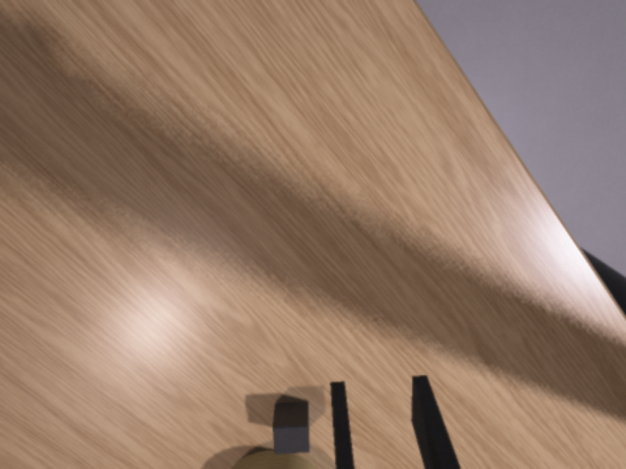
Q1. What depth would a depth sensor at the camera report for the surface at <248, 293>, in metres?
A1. 0.261 meters

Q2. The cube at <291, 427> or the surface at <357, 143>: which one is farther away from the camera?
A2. the cube at <291, 427>

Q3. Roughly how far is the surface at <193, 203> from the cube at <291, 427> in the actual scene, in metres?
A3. 0.145 meters

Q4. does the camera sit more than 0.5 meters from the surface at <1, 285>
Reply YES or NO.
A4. NO

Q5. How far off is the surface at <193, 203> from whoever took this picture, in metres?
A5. 0.242 meters

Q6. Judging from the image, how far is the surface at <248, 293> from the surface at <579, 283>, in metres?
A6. 0.197 meters

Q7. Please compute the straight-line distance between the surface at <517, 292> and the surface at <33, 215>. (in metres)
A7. 0.275 meters

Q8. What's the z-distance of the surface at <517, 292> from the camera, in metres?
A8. 0.262 meters

